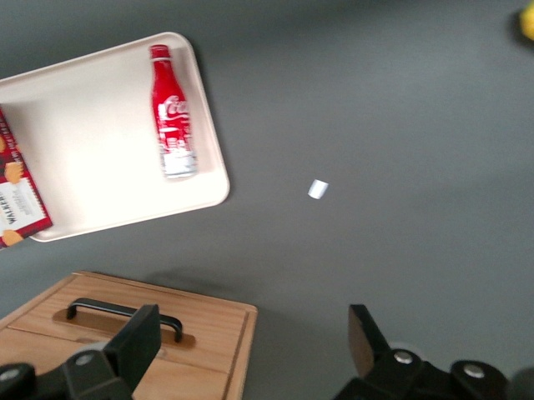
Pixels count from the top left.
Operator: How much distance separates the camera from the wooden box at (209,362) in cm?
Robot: 43.2 centimeters
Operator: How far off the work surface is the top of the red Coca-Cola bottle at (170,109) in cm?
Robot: 4.8 centimeters
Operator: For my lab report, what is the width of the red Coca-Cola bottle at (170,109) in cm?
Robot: 4.9 centimeters
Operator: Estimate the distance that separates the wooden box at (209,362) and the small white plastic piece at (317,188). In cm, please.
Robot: 30.0 centimeters
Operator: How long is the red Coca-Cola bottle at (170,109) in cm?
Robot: 19.2 centimeters
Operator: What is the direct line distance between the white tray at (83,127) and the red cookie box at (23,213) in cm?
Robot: 17.8 centimeters
